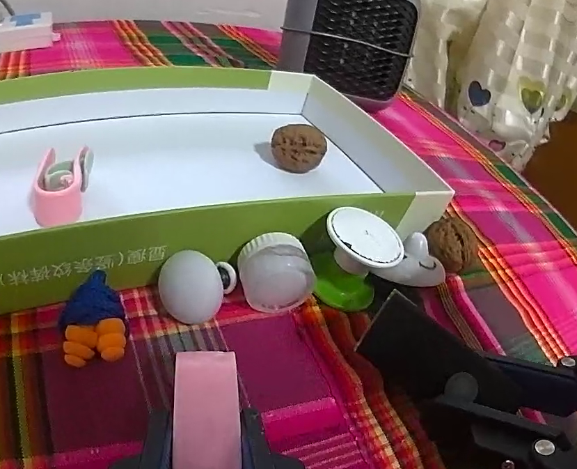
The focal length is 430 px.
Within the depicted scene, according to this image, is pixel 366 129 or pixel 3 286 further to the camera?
pixel 366 129

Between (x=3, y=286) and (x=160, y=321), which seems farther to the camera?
(x=160, y=321)

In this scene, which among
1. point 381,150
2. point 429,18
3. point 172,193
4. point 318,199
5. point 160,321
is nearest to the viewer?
point 160,321

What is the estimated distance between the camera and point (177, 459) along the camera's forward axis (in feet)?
0.30

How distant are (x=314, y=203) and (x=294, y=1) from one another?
0.755 feet

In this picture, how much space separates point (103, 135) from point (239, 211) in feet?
0.42

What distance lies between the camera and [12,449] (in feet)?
0.31

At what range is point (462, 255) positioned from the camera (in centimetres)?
21.6

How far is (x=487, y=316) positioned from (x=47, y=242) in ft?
0.68

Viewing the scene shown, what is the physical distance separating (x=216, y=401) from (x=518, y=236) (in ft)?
0.93

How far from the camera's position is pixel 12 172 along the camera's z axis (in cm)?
18.5

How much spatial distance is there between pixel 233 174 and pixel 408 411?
149mm

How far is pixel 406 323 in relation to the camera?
146 millimetres

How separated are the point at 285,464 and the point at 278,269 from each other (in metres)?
0.08

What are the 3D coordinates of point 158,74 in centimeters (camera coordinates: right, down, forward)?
(-7.5, -10.2, 24.6)

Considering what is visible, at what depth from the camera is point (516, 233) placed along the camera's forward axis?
303 millimetres

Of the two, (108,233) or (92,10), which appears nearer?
(108,233)

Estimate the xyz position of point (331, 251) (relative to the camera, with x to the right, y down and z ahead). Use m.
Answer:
(0.019, 0.007, 0.187)

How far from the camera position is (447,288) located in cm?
21.2

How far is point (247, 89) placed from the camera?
287mm

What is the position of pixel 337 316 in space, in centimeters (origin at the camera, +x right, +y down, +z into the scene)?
(2.0, 3.3, 17.4)

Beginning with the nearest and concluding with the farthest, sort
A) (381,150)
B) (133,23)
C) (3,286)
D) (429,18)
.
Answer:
(3,286), (381,150), (133,23), (429,18)

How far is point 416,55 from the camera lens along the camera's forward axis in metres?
0.75
